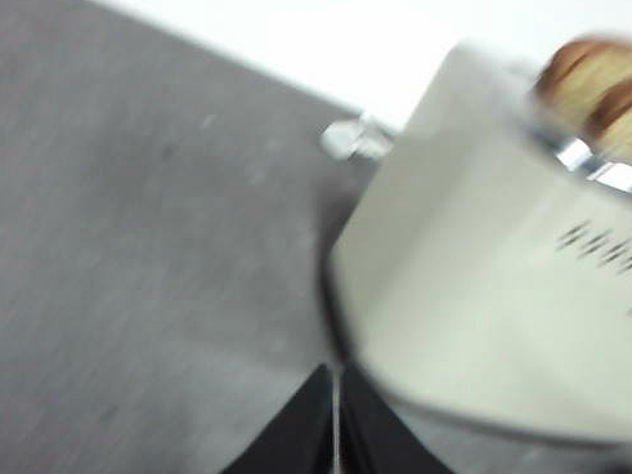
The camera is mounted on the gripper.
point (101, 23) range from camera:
0.630 metres.
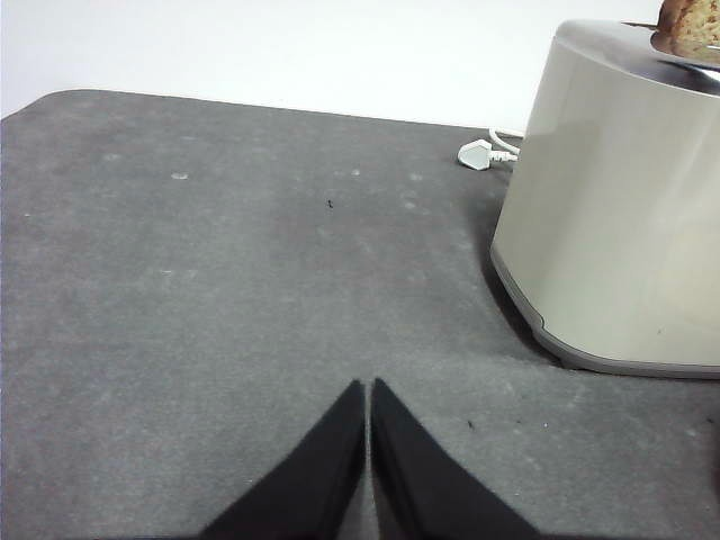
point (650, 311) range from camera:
0.276 metres.
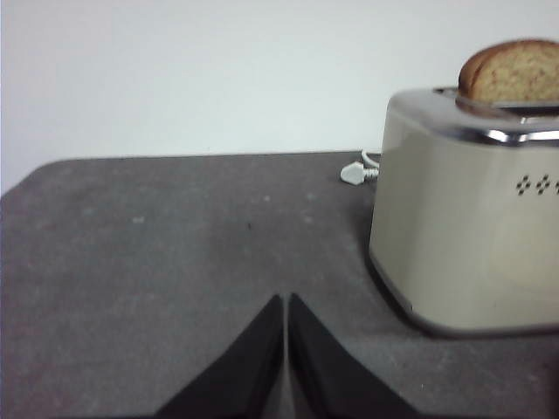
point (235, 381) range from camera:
0.076 metres.
